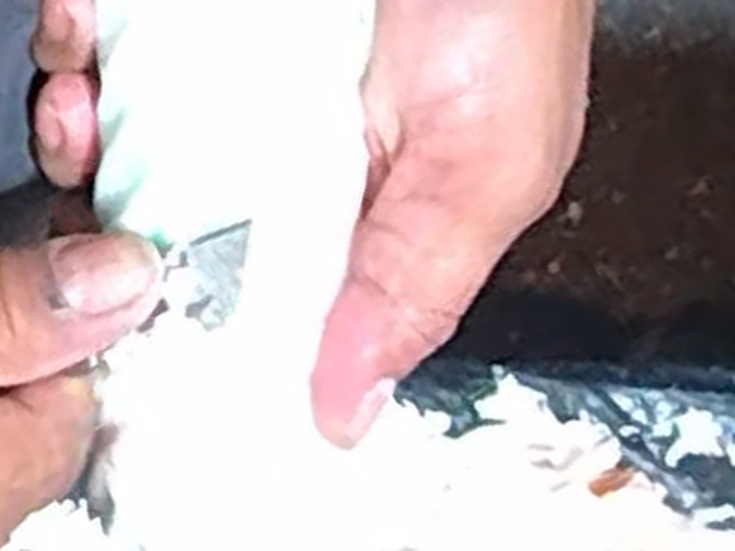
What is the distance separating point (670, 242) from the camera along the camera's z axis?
137.4 cm

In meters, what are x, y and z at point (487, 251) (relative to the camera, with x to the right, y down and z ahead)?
(0.021, -0.005, 0.261)

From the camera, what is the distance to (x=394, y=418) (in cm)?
54.7

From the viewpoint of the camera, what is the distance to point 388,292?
0.858 feet

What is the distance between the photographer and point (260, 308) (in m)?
0.552

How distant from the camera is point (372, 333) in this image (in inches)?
10.33

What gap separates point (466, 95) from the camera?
0.804 feet

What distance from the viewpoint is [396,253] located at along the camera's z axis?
261 millimetres

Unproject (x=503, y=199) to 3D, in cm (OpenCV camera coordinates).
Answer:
(2.4, -1.4, 25.4)

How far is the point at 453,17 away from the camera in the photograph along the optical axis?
0.242 m

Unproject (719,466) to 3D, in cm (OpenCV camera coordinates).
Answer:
(13.3, 7.2, 56.4)

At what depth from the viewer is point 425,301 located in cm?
26.2
